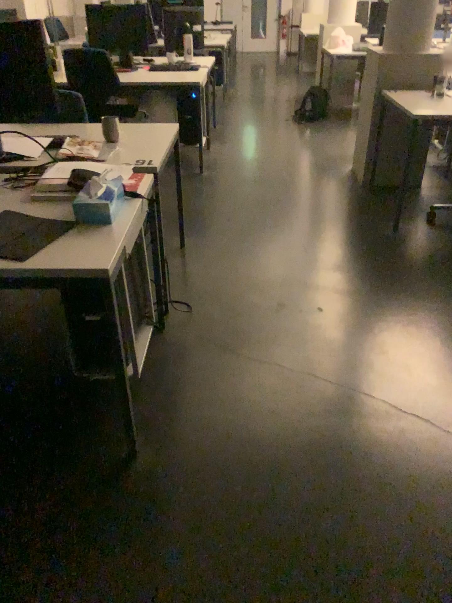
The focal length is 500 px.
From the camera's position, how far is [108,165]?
6.80 ft

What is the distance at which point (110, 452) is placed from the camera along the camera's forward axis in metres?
1.73

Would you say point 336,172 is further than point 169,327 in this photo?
Yes

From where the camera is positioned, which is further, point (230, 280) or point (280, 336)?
point (230, 280)

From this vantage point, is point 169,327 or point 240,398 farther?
point 169,327

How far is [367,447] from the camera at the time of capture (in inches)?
68.1

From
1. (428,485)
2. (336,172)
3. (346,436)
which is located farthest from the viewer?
(336,172)

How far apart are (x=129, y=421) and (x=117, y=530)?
34cm

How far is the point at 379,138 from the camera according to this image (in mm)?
3869

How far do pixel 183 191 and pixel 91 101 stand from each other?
38.9 inches

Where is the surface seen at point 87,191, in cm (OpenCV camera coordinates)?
(-46, -34, 166)

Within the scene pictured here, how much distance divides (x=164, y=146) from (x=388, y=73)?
2.19 m

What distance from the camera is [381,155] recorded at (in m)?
3.90

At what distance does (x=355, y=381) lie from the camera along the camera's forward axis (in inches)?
79.6

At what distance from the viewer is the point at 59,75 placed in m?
3.64

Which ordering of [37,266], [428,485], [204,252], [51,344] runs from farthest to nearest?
[204,252]
[51,344]
[428,485]
[37,266]

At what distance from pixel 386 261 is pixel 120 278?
1.83 m

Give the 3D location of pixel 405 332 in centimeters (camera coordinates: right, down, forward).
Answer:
(83, 17, 231)

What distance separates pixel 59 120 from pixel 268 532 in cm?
228

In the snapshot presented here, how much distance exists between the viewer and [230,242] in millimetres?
3160

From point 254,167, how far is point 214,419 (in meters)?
3.00

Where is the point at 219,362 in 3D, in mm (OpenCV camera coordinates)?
(-26, 288, 2139)

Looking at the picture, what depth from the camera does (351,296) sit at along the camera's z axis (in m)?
2.59
